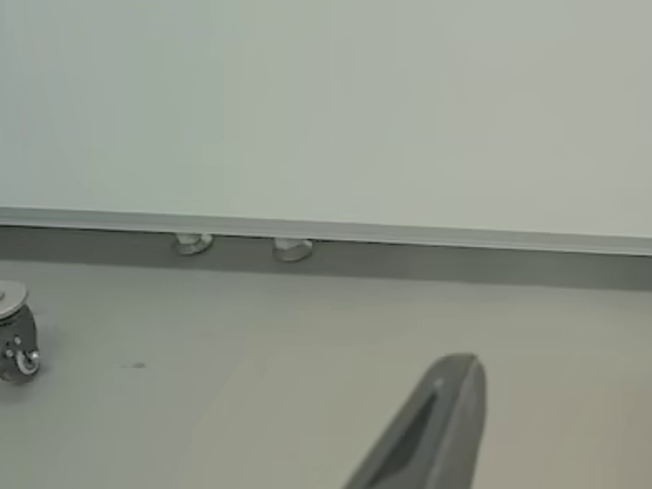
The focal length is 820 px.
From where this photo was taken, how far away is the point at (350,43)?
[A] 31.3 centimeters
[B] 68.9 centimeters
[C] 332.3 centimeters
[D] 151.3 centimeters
B

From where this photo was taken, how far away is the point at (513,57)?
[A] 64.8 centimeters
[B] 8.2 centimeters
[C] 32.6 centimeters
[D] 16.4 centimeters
A

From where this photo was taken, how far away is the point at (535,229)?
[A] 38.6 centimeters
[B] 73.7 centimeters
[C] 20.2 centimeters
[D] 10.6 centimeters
B

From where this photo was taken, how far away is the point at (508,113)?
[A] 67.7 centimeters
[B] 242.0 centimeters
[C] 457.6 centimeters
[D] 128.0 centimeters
A

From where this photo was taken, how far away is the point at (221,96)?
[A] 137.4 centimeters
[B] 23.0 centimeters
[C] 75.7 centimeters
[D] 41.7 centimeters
C

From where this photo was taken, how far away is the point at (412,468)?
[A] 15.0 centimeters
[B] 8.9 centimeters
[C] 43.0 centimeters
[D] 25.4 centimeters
B

